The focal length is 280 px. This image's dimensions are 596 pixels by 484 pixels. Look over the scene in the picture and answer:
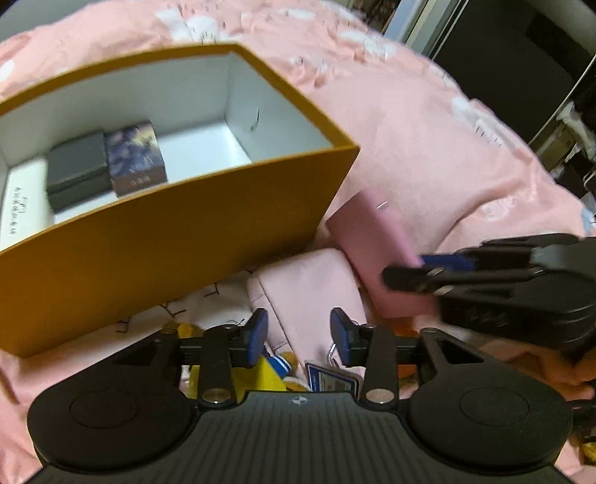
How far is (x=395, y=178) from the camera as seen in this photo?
222mm

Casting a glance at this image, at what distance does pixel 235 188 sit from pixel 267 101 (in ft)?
0.495

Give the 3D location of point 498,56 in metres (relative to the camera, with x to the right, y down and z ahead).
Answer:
(1.251, -1.204, 1.074)

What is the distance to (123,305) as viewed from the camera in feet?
0.529

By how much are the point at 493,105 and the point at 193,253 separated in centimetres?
196.3

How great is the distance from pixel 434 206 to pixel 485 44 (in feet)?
6.218

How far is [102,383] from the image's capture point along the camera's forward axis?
0.177ft

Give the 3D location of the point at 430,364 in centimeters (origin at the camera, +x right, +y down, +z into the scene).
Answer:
(4.1, 3.6, 7.4)

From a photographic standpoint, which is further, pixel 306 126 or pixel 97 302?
pixel 306 126

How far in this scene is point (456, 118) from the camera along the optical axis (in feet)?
0.914

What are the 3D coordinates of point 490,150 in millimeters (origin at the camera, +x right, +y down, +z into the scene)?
(209, -108, 238)

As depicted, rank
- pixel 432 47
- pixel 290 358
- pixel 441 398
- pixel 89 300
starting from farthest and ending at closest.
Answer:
1. pixel 432 47
2. pixel 290 358
3. pixel 89 300
4. pixel 441 398

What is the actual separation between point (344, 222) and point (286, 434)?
173mm

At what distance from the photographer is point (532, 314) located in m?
0.082

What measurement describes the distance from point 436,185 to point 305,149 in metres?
0.115

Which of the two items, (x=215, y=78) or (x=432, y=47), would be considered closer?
(x=215, y=78)

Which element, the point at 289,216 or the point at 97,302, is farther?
the point at 289,216

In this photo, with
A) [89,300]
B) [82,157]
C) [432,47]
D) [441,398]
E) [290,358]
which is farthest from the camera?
[432,47]

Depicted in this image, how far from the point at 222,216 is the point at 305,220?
0.078 meters

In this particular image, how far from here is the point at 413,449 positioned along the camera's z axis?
0.137ft

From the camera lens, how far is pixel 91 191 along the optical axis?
21.3cm

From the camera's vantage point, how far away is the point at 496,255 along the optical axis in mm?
155

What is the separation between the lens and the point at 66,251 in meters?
0.096
